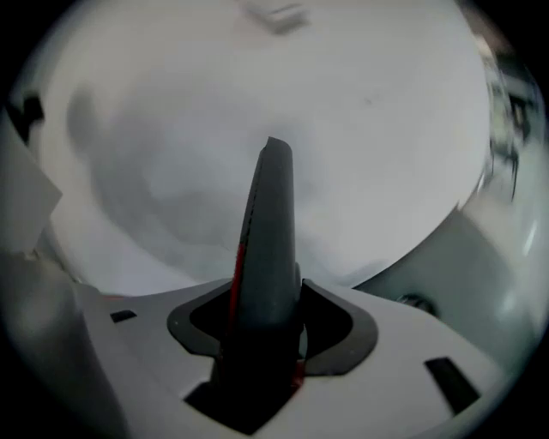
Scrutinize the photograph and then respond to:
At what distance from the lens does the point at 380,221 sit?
40.6 cm

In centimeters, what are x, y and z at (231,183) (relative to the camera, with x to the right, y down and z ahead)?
(-10.0, -8.0, 28.4)

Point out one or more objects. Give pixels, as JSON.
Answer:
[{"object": "nozzle", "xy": [268, 249]}]

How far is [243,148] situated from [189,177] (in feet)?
0.47

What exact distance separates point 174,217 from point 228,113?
302mm

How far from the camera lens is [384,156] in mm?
270

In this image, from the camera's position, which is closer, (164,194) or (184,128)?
(184,128)

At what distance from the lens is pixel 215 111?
196mm

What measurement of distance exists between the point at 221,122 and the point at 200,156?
0.279ft

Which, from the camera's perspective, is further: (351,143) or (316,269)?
(316,269)

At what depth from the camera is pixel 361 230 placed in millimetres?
419

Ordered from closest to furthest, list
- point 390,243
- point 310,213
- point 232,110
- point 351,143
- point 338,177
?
1. point 232,110
2. point 351,143
3. point 338,177
4. point 310,213
5. point 390,243

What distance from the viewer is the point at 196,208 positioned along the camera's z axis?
1.017ft

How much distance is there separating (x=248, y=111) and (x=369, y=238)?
0.58m

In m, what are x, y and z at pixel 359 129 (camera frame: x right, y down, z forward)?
(0.196, -0.205, 0.232)

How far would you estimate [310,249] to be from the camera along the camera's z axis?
1.470ft

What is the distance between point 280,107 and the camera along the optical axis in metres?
0.21

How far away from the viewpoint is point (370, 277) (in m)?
0.70
